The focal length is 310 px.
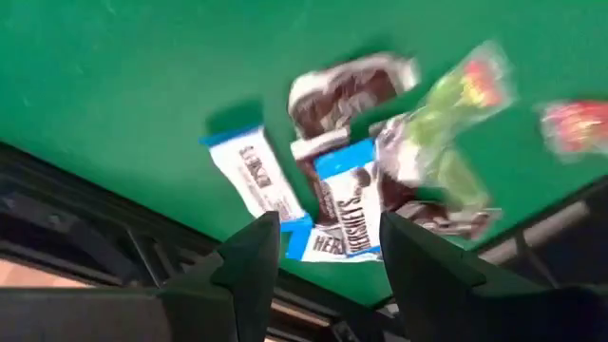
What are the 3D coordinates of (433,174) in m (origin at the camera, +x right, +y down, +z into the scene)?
(0.079, 0.000, 0.191)

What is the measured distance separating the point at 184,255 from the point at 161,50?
0.14m

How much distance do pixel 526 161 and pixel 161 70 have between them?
0.751ft

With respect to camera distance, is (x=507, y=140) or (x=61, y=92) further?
(x=507, y=140)

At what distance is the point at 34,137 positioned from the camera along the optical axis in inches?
6.69

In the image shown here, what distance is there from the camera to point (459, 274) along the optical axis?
64 mm

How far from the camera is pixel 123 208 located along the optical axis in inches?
7.91

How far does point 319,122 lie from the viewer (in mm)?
167

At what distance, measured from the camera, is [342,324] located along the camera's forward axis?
11.90 inches

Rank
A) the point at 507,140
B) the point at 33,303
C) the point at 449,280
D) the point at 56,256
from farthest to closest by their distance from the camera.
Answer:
the point at 56,256 → the point at 507,140 → the point at 449,280 → the point at 33,303

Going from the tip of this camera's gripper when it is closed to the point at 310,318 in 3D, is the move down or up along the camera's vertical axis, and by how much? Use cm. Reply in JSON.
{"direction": "down", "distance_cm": 12.4}

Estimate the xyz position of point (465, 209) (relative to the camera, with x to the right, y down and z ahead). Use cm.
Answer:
(11.1, 2.5, 21.3)

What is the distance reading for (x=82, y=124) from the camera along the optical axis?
0.17 meters

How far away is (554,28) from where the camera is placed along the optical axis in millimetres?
148

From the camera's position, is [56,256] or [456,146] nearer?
[456,146]

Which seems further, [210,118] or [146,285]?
[146,285]

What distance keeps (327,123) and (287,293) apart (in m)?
0.17

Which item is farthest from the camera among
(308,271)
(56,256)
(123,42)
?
(308,271)

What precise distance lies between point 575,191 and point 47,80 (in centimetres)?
34.0

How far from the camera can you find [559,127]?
0.605 feet

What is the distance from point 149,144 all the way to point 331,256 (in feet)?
0.49

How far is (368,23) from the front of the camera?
0.466 ft

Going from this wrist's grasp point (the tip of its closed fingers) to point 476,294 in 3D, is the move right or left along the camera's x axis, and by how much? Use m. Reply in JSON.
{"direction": "right", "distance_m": 0.022}

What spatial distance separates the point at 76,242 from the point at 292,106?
170 millimetres

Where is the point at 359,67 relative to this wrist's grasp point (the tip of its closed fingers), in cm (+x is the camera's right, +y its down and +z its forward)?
(1.6, -7.1, 4.3)

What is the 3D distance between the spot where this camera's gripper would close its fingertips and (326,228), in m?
0.10

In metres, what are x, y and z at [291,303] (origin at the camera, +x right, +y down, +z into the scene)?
(-0.014, 0.120, 0.283)
